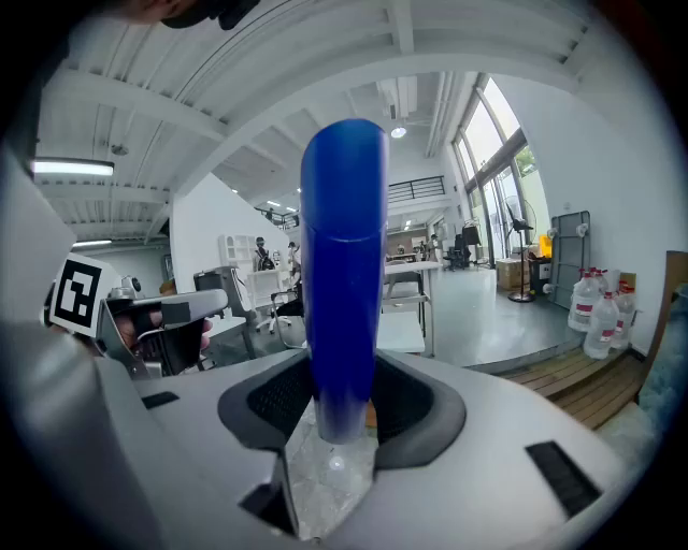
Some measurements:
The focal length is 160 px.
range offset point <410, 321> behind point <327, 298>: 0.8 metres
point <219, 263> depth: 3.3 metres
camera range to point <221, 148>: 1.3 metres
